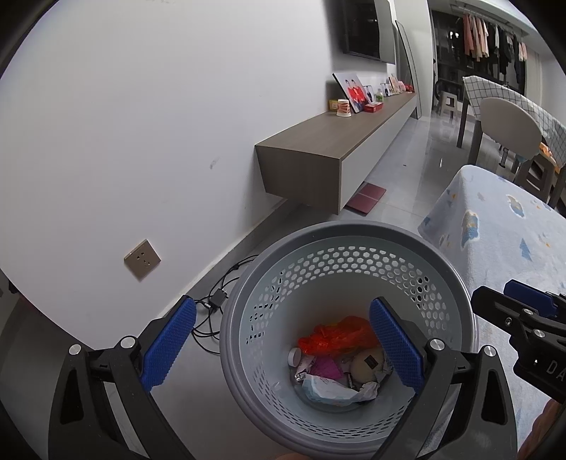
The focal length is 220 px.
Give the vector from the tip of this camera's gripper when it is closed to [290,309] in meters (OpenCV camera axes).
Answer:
(0.010, 0.074, 0.183)

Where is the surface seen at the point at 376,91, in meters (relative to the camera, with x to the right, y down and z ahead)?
(0.649, -1.019, 1.175)

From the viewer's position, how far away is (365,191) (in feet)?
3.475

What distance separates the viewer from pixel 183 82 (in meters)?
0.416

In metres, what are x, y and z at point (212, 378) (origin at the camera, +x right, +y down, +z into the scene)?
(-0.210, 0.415, 0.514)

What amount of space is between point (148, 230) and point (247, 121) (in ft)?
1.501

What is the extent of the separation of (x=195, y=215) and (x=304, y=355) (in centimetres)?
48.7

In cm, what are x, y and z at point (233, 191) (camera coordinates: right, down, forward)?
(-16.9, -15.3, 70.9)

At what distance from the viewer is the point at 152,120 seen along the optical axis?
15.90 inches

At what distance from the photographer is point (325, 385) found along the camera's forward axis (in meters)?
0.299

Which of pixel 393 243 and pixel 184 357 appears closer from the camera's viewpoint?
pixel 393 243

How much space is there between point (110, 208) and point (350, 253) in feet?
1.717

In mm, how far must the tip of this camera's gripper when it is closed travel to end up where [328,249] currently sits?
167

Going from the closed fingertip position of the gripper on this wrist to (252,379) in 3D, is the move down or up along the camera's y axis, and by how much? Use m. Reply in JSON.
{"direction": "down", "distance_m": 0.102}

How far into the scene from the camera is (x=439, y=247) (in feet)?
1.404

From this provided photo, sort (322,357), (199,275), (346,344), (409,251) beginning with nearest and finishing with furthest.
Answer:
(409,251)
(346,344)
(322,357)
(199,275)

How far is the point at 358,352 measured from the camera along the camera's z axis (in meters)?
0.344

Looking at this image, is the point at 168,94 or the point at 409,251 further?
the point at 168,94

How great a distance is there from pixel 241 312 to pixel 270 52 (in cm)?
82.1

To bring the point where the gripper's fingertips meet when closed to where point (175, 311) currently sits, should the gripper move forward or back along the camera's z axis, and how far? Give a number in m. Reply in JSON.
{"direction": "back", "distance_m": 0.042}

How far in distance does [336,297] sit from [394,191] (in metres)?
0.949

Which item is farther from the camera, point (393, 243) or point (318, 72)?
point (318, 72)

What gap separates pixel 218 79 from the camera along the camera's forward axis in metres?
0.488

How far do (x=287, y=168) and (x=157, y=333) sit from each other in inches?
26.64

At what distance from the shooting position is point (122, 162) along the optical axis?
38.4 cm

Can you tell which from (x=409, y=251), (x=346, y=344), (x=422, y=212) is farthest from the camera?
(x=422, y=212)

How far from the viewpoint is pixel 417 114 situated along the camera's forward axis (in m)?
2.183
